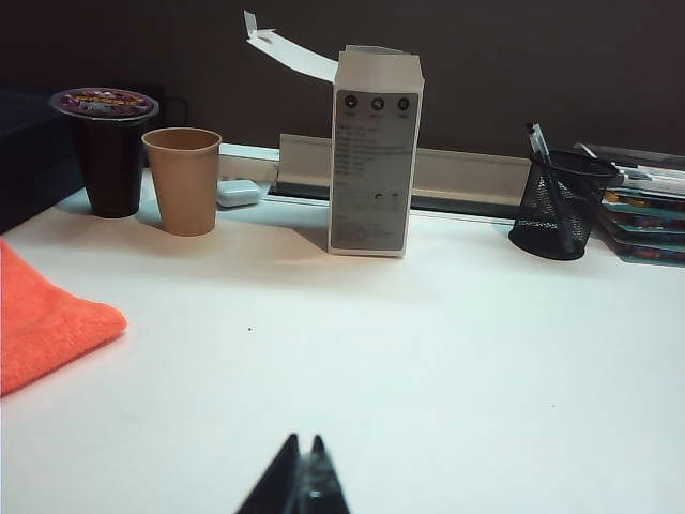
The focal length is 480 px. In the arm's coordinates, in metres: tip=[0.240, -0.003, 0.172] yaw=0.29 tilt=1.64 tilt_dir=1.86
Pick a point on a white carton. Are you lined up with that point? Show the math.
White carton: pixel (371, 149)
Where the gripper would land if lowered straight down: below the image
Error right in the image ~ 0.026 m
Error up in the image ~ 0.372 m
Image right, in the arm's axes = (cos(yaw), sin(yaw)) = (cos(0.29), sin(0.29)) = (0.958, 0.286)
Image up, in the arm's axes = (-sin(yaw), cos(yaw)) = (-0.286, 0.958)
Move = error right * image right + error up * image up = 0.026 * (0.958, 0.286) + 0.372 * (-0.286, 0.958) = (-0.081, 0.364) m
Target = tip + move = (0.240, -0.003) + (-0.081, 0.364) = (0.159, 0.361) m
Distance to move = sqrt((-0.081)**2 + 0.364**2) = 0.373 m
Lined up (within 0.02 m)? 0.373 >= 0.02, so no
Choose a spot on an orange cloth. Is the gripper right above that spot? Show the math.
Orange cloth: pixel (43, 320)
Where the gripper would land if lowered straight down: below the image
Error right in the image ~ -0.200 m
Error up in the image ~ 0.218 m
Image right, in the arm's axes = (cos(yaw), sin(yaw)) = (cos(0.29), sin(0.29)) = (0.958, 0.286)
Image up, in the arm's axes = (-sin(yaw), cos(yaw)) = (-0.286, 0.958)
Move = error right * image right + error up * image up = -0.200 * (0.958, 0.286) + 0.218 * (-0.286, 0.958) = (-0.254, 0.152) m
Target = tip + move = (0.240, -0.003) + (-0.254, 0.152) = (-0.014, 0.149) m
Distance to move = sqrt((-0.254)**2 + 0.152**2) = 0.296 m
Lined up (within 0.02 m)? 0.296 >= 0.02, so no
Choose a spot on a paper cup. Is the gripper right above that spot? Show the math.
Paper cup: pixel (184, 180)
Where the gripper would land if lowered straight down: below the image
Error right in the image ~ -0.150 m
Error up in the image ~ 0.383 m
Image right, in the arm's axes = (cos(yaw), sin(yaw)) = (cos(0.29), sin(0.29)) = (0.958, 0.286)
Image up, in the arm's axes = (-sin(yaw), cos(yaw)) = (-0.286, 0.958)
Move = error right * image right + error up * image up = -0.150 * (0.958, 0.286) + 0.383 * (-0.286, 0.958) = (-0.253, 0.324) m
Target = tip + move = (0.240, -0.003) + (-0.253, 0.324) = (-0.013, 0.321) m
Distance to move = sqrt((-0.253)**2 + 0.324**2) = 0.411 m
Lined up (within 0.02 m)? 0.411 >= 0.02, so no
